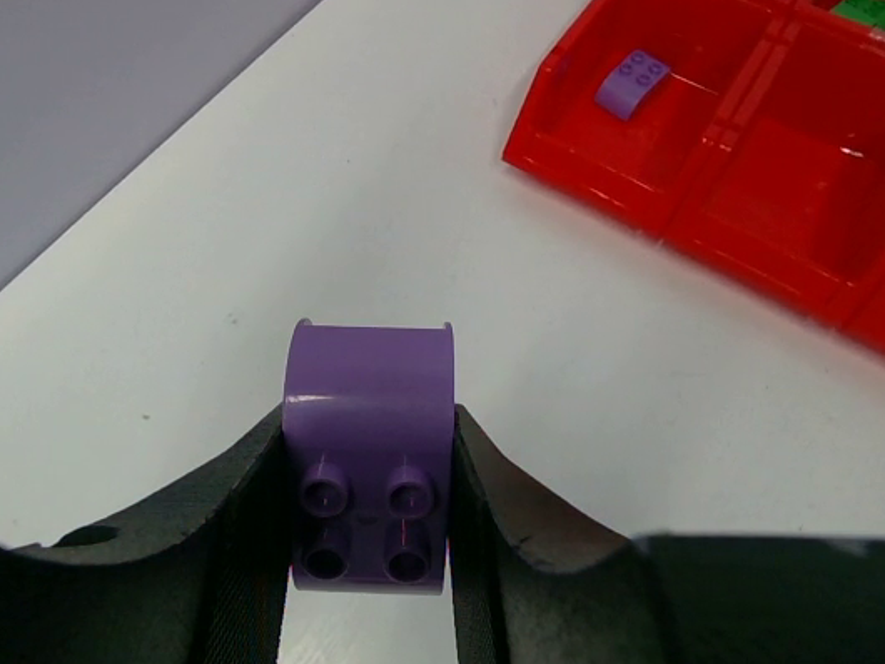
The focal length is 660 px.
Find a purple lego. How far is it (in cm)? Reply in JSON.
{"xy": [369, 391], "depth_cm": 12.2}
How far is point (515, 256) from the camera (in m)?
0.449
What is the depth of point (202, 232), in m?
0.459
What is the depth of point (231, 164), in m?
0.484
